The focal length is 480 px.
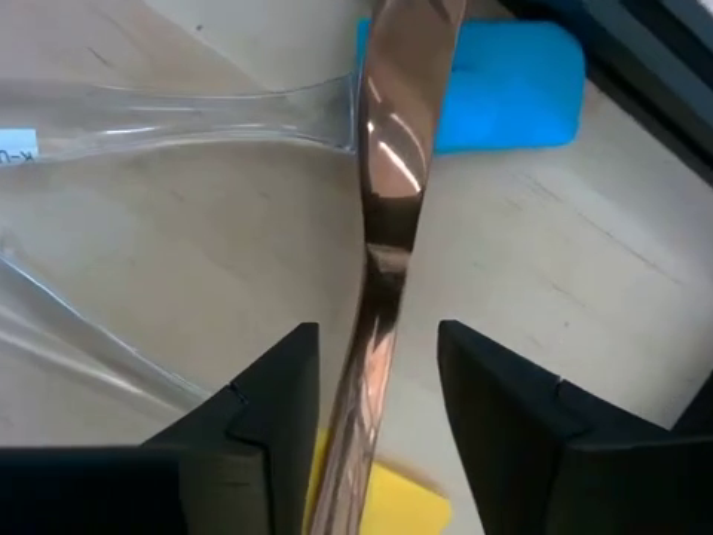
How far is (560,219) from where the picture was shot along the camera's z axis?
0.467ft

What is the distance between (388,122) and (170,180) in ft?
0.18

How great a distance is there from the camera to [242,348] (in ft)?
0.43

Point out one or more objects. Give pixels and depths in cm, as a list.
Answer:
- table [583,240]: 14.5 cm
- thin copper knife blade [382,253]: 11.6 cm

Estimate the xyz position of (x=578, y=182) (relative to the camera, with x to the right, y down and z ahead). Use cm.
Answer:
(6.4, -2.5, 14.1)

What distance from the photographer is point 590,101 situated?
13.7cm

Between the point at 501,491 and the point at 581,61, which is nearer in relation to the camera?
the point at 501,491

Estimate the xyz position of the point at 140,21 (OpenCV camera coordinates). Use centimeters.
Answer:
(-5.1, -5.8, 11.2)

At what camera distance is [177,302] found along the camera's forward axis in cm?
12.5

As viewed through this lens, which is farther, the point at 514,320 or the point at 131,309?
the point at 514,320

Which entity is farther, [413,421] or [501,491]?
[413,421]

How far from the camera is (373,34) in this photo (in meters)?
0.10

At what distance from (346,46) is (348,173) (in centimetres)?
3.1

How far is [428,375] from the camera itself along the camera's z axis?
0.471 ft

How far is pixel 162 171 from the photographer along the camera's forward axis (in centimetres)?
11.9

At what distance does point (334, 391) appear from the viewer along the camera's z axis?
138mm

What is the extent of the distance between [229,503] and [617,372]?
148mm

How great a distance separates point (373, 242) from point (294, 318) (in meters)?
0.03
